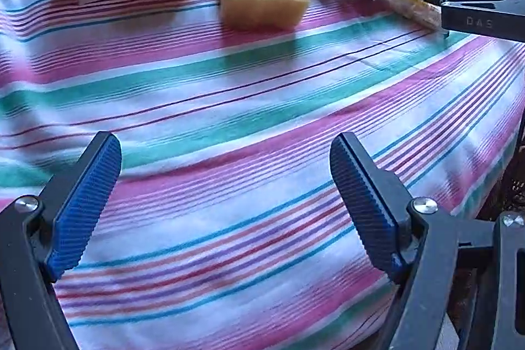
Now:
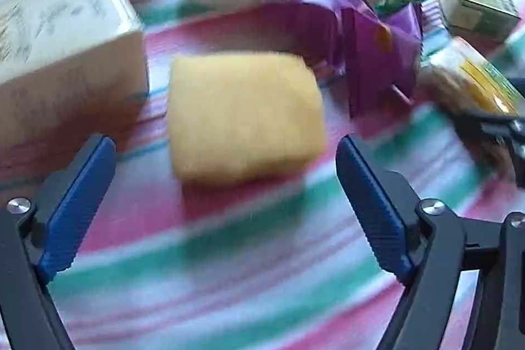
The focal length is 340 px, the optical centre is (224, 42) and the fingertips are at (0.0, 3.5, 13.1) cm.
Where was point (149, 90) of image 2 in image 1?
out of view
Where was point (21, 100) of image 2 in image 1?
out of view
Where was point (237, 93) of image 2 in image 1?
out of view
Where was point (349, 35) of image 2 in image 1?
out of view
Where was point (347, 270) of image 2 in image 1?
[328, 88]
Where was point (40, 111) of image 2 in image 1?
out of view
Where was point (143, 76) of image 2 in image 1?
out of view
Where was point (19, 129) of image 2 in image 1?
out of view
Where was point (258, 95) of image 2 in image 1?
out of view
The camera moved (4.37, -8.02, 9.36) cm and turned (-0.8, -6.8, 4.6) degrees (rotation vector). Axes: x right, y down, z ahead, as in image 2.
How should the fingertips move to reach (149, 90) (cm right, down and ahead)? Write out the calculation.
Same point in image 1: out of view, so can't triangulate
Depth by eye ≈ 17.5 cm
Right of the camera = (x - centre x) * depth / focal length = (149 - 224) * 17.5 / 340 = -3.9 cm
Down from the camera = (y - centre y) * depth / focal length = (90 - 42) * 17.5 / 340 = 2.5 cm
Offset = (right, down, depth) - fingertips = (-3.9, 2.5, 17.5) - (0.0, 3.5, 13.1) = (-3.9, -1.0, 4.4) cm
If I closed now, would that point be between the fingertips? no
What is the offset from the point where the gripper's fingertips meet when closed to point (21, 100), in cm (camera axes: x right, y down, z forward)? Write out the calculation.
Same point in image 1: out of view, so can't triangulate
Depth by eye ≈ 12.4 cm
Right of the camera ≈ -8.6 cm
Down from the camera ≈ 2.4 cm
Offset = (right, down, depth) - fingertips = (-8.6, 2.4, 12.4) - (0.0, 3.5, 13.1) = (-8.6, -1.1, -0.7) cm
If I closed now, would that point be between the fingertips? no
